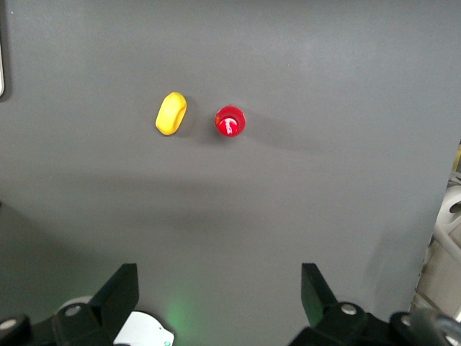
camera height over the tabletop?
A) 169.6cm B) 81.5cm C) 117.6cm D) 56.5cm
D
